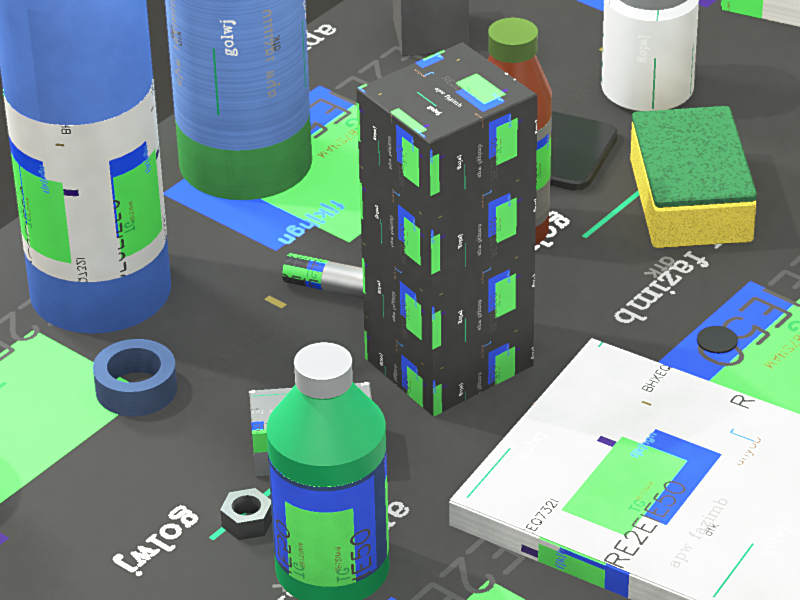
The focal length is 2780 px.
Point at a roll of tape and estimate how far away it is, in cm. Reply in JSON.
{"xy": [135, 392], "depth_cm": 162.4}
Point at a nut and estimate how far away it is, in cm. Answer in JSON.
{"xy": [248, 522], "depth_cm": 154.4}
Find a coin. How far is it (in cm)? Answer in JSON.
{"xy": [717, 339], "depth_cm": 167.8}
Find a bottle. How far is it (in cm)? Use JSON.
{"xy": [328, 482], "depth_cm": 145.2}
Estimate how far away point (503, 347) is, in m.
1.636
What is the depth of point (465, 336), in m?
1.609
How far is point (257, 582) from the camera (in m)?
1.525
